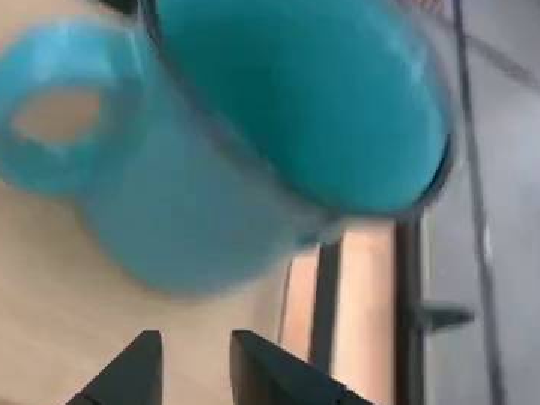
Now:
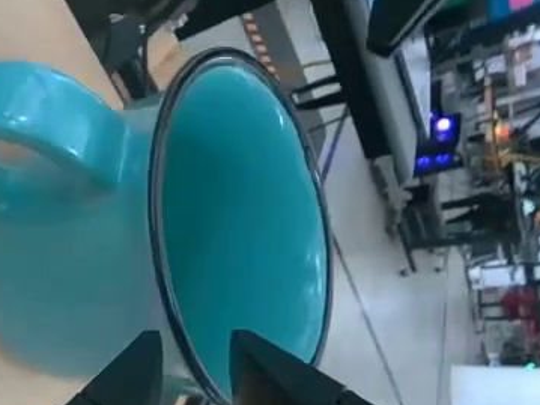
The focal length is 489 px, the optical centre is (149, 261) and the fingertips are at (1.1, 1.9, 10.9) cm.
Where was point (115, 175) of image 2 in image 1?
[138, 75]
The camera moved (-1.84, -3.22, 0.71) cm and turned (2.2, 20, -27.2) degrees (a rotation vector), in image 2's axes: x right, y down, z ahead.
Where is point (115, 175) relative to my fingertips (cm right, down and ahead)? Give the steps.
In image 1: (138, 75)
Lens distortion: small
Without the rotation = (138, 75) rotated by (-2.2, -20, 27.2) degrees = (54, 64)
Parallax in y = 64 - 175 = -111 px
Pixels from centre = 64 - 261 = -197 px
Depth = (focal length · move down - pixels from centre · move ahead) / parallax = (489 · (-3.22) - (-197) · 0.71) / (-111) = (-1574.58 - (-139.87)) / (-111) = -1434.71 / (-111) = 12.9 cm
Right of the camera = (x - centre x) · depth / focal length = (115 - 149) · 12.9 / 489 = -0.9 cm
Down from the camera = (y - centre y) · depth / focal length = (175 - 261) · 12.9 / 489 = -2.3 cm
From the fingertips = (right, down, depth) - fingertips = (-0.9, -2.3, 12.9) - (1.1, 1.9, 10.9) = (-2.0, -4.2, 2.0) cm
Between the fingers? no
